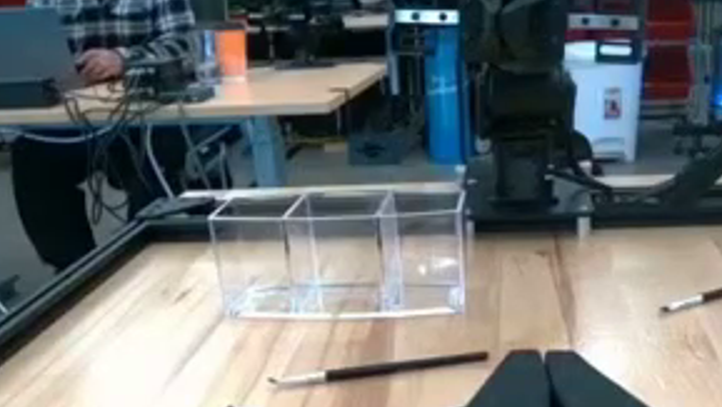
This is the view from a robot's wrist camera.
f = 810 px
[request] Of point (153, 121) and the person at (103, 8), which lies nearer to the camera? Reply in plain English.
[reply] point (153, 121)
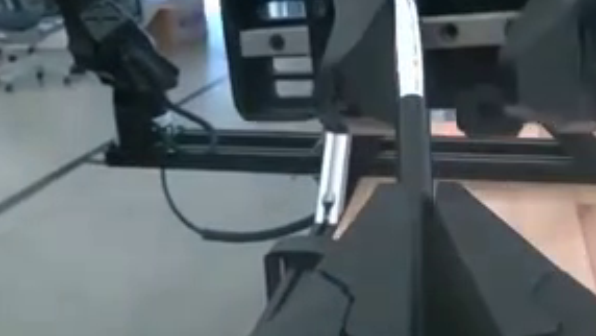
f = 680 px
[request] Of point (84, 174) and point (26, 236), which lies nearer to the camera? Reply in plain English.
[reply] point (26, 236)
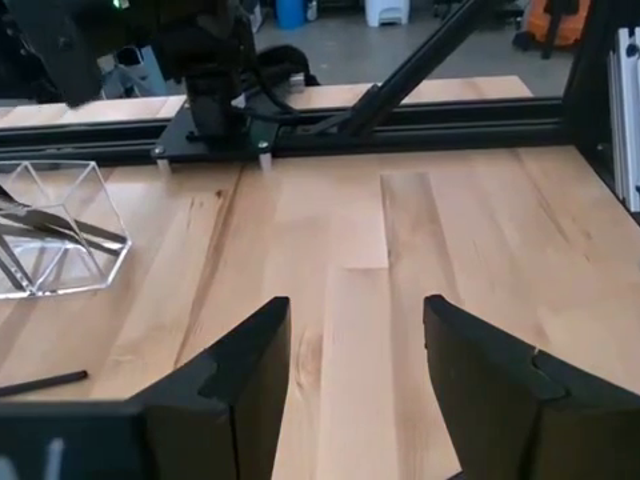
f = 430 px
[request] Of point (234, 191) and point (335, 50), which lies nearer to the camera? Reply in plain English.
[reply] point (234, 191)
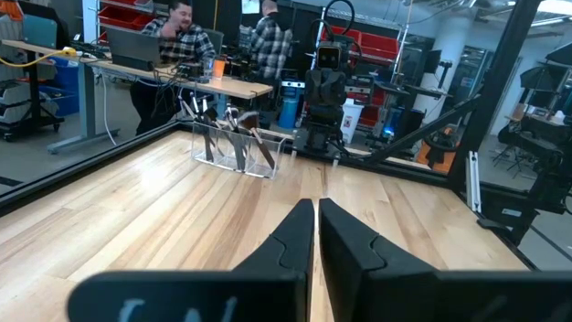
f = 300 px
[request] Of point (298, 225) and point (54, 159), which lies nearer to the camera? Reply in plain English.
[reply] point (298, 225)
